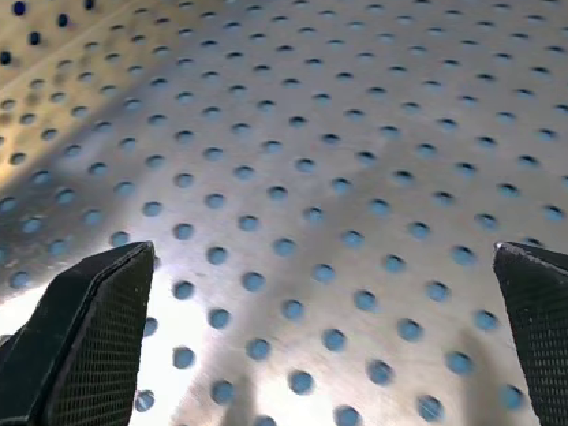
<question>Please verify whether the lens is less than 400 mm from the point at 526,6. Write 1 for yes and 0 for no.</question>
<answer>1</answer>
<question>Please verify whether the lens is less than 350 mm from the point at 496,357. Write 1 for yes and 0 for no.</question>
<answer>1</answer>
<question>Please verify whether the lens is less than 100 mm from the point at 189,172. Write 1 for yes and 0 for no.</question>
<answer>0</answer>
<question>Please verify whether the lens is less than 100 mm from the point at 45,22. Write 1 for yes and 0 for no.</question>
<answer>0</answer>
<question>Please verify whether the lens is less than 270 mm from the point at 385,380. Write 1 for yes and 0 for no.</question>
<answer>1</answer>
